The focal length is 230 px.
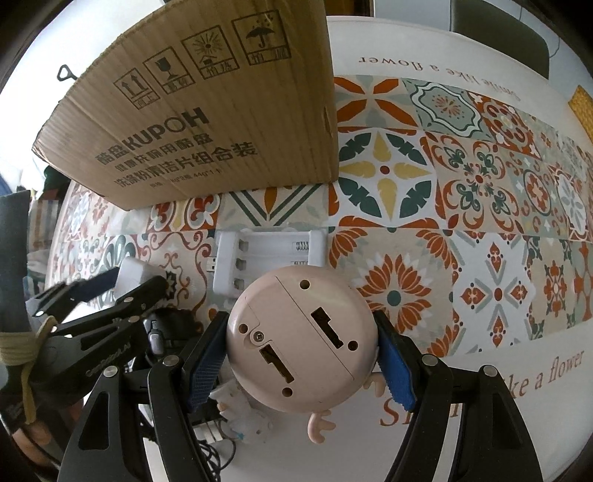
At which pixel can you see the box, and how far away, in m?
(208,122), 0.097 m

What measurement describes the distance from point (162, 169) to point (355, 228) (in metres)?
0.147

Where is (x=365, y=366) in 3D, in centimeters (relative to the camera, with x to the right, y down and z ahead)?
(2.6, 4.4, 8.0)

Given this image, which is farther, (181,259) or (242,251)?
(181,259)

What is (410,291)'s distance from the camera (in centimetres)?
13.9

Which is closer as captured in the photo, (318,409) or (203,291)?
(318,409)

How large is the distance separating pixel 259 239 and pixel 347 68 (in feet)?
0.788

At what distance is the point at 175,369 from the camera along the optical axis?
0.064 metres

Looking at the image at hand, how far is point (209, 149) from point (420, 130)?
18.1 centimetres

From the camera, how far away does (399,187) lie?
15.8 cm

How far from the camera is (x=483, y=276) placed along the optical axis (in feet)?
0.425

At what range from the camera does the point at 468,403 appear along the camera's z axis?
0.174ft

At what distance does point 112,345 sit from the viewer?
0.080 metres

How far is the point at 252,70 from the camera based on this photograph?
0.220 feet

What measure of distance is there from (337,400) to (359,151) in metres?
0.176

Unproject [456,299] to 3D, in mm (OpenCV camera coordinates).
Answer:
(109, 31, 131)

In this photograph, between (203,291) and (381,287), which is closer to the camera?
(381,287)

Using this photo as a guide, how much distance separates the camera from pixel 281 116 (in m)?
0.095
